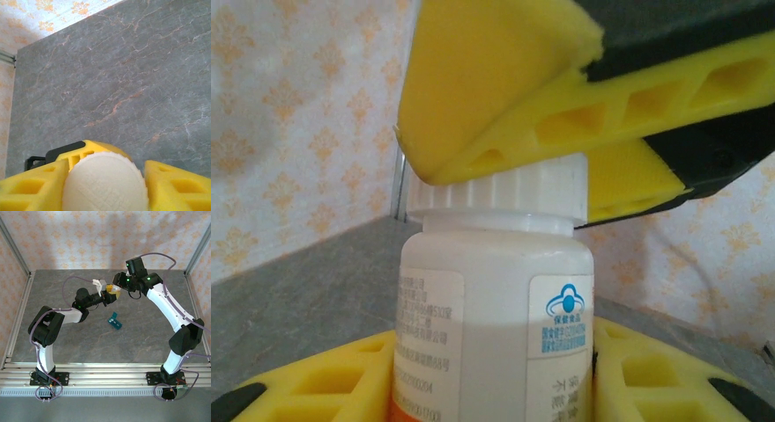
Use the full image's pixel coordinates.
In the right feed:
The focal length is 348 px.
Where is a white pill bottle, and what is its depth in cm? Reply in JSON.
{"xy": [493, 316], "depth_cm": 6.0}
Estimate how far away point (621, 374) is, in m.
0.063
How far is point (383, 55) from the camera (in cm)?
58.7
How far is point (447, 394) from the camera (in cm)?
6.0
